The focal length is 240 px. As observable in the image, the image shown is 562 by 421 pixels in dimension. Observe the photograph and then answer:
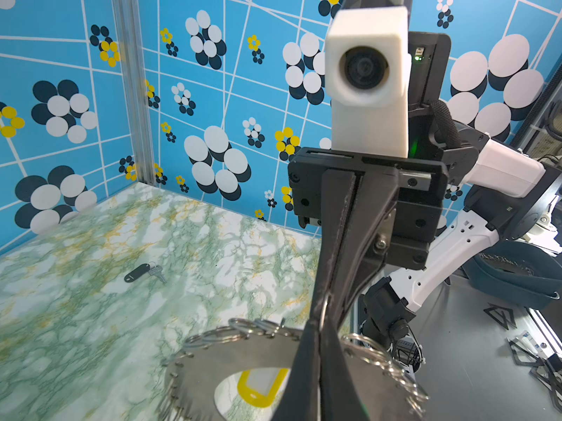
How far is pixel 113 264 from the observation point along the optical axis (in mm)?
572

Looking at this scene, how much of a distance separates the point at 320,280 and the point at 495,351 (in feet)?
2.31

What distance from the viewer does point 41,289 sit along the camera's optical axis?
0.51 metres

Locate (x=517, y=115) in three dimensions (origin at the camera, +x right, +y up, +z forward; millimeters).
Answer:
(578, 217, 479)

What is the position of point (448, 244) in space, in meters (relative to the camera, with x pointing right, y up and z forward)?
(0.294, -0.057, 0.375)

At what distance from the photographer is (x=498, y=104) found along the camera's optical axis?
0.48 m

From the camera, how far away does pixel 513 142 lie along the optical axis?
0.50 m

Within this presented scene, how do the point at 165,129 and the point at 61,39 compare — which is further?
the point at 165,129

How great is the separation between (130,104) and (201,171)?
0.24 metres

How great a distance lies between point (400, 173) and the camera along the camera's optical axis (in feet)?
0.43

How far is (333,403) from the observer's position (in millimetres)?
59

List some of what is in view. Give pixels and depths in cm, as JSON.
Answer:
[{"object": "black-tagged key", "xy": [143, 270], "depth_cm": 56.6}, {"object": "table", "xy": [57, 291], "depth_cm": 51.2}]

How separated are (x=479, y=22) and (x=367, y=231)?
24.78 inches

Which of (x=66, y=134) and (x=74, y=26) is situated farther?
(x=66, y=134)

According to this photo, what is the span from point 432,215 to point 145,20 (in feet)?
2.60

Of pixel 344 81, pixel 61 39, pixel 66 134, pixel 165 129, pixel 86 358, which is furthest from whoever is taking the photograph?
pixel 165 129

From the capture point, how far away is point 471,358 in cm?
49.0

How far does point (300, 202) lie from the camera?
6.65 inches
